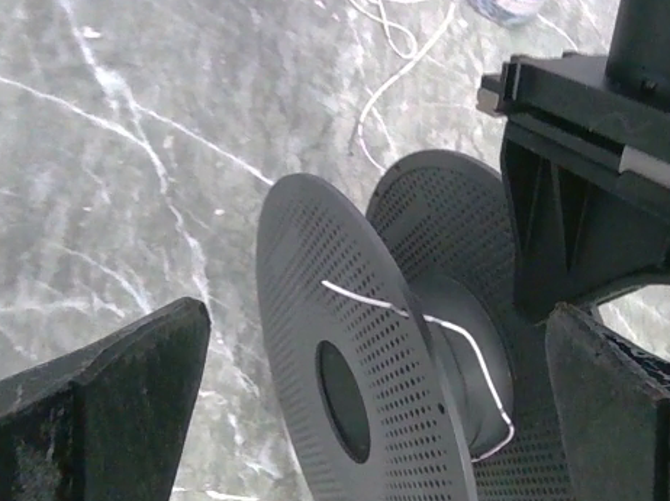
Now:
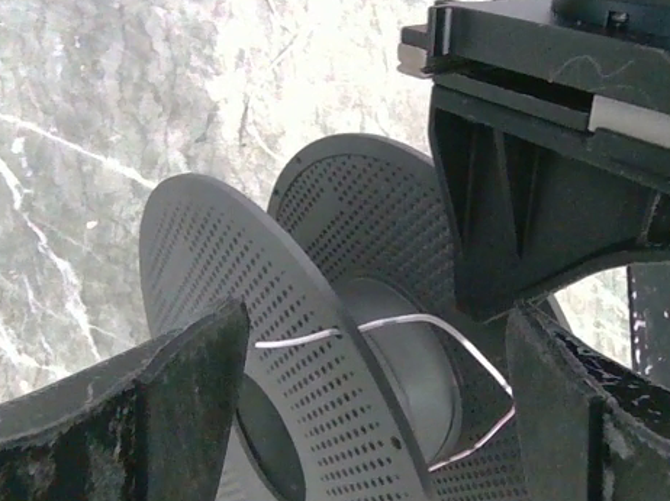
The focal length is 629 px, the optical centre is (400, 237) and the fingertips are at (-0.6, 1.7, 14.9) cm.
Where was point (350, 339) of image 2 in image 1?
[414, 321]
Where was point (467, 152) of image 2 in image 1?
[533, 178]
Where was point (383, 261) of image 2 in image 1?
[459, 262]
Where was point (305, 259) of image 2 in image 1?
[386, 254]
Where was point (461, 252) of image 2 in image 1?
[521, 262]
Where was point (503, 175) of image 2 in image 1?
[557, 200]
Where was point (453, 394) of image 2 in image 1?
[507, 384]
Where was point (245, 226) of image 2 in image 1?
[344, 221]
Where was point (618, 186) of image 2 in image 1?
[647, 218]
